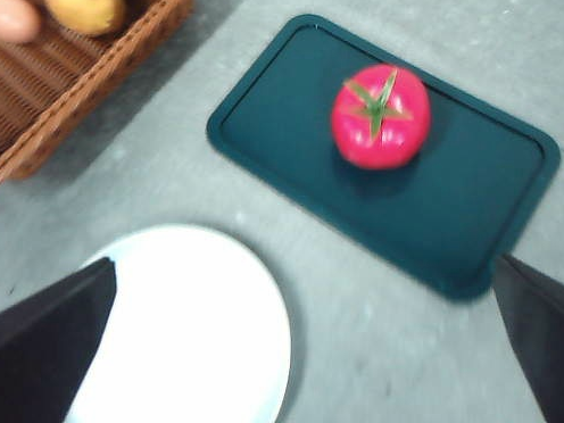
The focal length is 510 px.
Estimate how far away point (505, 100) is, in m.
0.443
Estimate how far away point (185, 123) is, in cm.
45.4
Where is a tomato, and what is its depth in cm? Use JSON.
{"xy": [380, 116], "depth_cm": 37.1}
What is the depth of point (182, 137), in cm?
44.9
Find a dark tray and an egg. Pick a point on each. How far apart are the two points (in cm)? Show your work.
Dark tray: pixel (466, 207), depth ~ 40.5 cm
Egg: pixel (9, 17), depth ~ 44.4 cm
Offset in the image plane ~ 41.4 cm
Depth offset = 44.4 - 40.5 = 3.9 cm
Total distance = sqrt(offset in the image plane**2 + depth offset**2) = sqrt(41.4**2 + 3.9**2) = 41.6 cm
